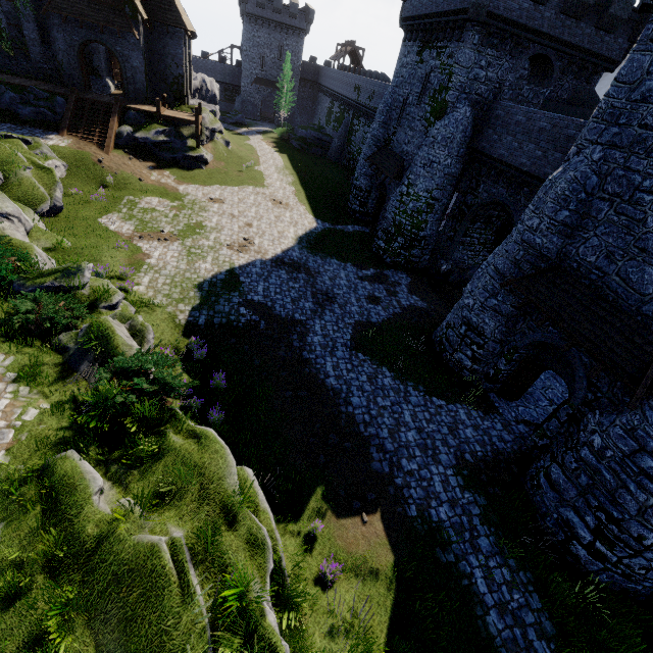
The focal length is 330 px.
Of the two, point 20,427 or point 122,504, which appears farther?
point 20,427

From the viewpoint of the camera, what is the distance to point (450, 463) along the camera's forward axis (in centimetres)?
1214

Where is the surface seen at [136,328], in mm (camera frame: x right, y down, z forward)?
(-6548, 53, 11234)

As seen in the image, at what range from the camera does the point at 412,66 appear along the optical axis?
23297mm

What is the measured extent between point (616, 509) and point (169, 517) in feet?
39.7

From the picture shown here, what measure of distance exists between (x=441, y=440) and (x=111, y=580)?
11.0 m

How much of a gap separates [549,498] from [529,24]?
23085 millimetres

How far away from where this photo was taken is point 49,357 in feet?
30.9

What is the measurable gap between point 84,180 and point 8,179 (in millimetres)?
5304

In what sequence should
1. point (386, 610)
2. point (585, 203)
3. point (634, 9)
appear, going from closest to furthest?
1. point (386, 610)
2. point (585, 203)
3. point (634, 9)

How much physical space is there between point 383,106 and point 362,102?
49.5 ft

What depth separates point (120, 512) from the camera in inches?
259

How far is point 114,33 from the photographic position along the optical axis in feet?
84.5

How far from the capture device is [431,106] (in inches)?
826

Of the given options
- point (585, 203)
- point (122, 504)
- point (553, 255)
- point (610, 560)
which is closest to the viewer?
point (122, 504)

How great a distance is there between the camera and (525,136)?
17359 millimetres

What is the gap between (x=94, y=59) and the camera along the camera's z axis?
3228cm

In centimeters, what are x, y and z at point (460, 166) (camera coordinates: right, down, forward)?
(898, -1068, 2184)

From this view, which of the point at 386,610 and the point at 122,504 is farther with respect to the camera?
the point at 386,610

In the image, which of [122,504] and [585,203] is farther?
[585,203]

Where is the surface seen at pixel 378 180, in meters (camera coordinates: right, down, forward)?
(4.45, -12.65, 28.22)

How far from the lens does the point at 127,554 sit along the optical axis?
597cm

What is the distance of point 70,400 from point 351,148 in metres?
44.8
